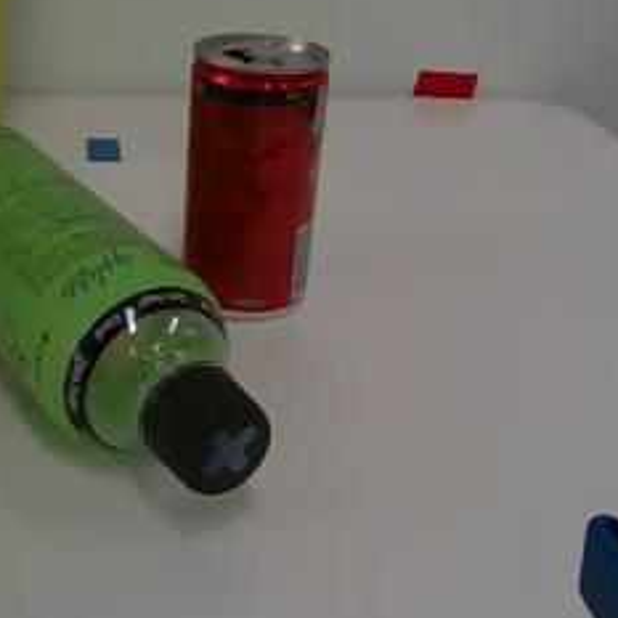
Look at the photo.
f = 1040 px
1. distance camera the upright red can
387 mm.
2. Please work out how wide the upright red can is.
50 mm.
3. From end to end, how long is the upright red can?
112 mm.
